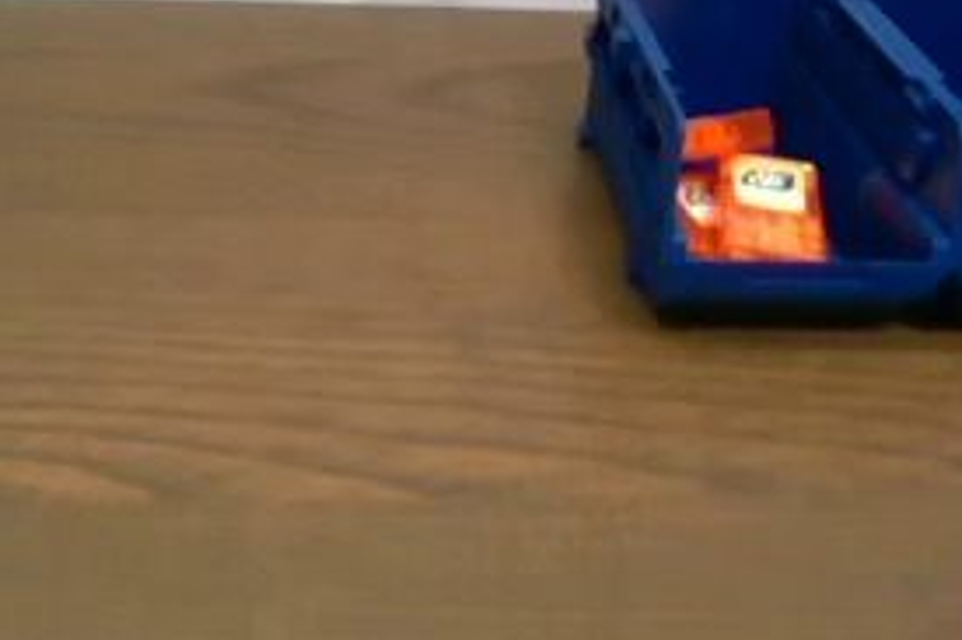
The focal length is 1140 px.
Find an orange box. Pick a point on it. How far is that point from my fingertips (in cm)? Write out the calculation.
Where the fingertips would meet: at (413, 591), depth ≈ 9.6 cm
Orange box: at (771, 187), depth ≈ 41.4 cm
Forward = object depth − fingertip depth = 41.4 − 9.6 = 31.8 cm
Right of the fingertips ≈ 13.1 cm
Down from the fingertips ≈ -3.0 cm
Straight-line distance = √(forward² + right² + down²) = √(31.8² + 13.1² + (-3.0)²) = 34.5 cm
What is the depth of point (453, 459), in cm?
34.0
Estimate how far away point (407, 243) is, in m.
0.436
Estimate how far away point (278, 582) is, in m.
0.299
